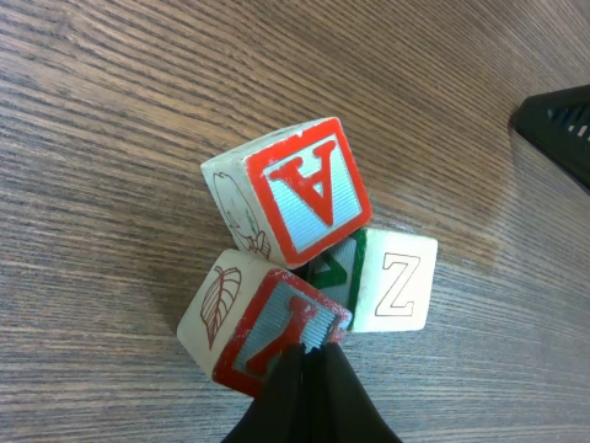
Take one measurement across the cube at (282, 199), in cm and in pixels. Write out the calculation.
True size ≈ 3.9 cm
Endpoints: (227, 224), (355, 167)
Apparent size = sqrt((355 - 227)^2 + (224 - 167)^2) = 140 px
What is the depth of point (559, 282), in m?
0.235
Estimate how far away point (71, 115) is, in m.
0.095
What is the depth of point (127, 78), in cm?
10.1
